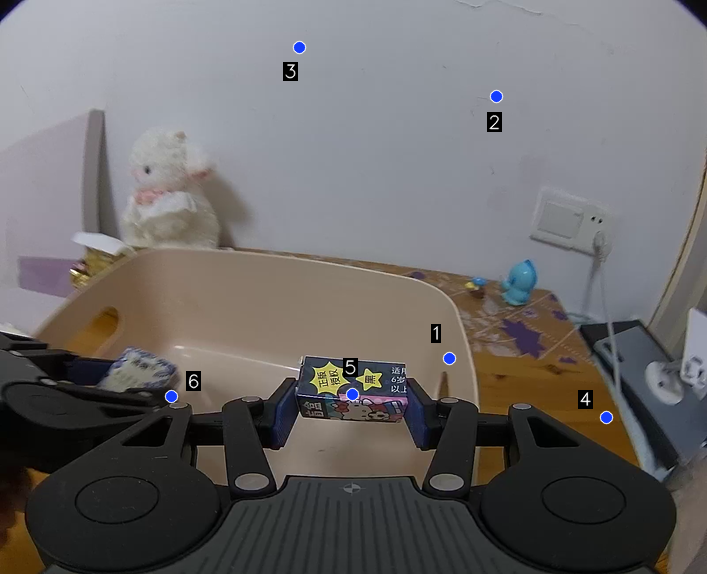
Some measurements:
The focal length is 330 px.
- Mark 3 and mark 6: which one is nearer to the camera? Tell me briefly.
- Mark 6.
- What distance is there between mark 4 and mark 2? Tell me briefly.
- Looks like 44.7 cm.
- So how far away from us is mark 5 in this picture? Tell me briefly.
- About 12.7 cm from the camera.
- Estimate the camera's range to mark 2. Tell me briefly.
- About 36.8 cm.
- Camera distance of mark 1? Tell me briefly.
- Looks like 21.9 cm.
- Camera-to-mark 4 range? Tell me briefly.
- It's 28.6 cm away.
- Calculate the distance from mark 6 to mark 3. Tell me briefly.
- About 46.4 cm, straight-line.
